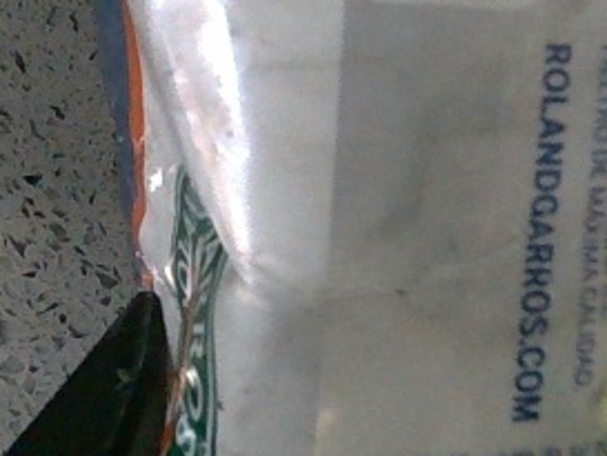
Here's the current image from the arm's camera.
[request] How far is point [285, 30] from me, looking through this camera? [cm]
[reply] 6.1
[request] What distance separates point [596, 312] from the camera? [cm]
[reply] 6.7
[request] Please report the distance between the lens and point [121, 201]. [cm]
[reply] 13.6
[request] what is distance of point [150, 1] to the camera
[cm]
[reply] 6.6
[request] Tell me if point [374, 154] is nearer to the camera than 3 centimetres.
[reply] no
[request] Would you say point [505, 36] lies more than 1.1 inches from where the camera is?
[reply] yes
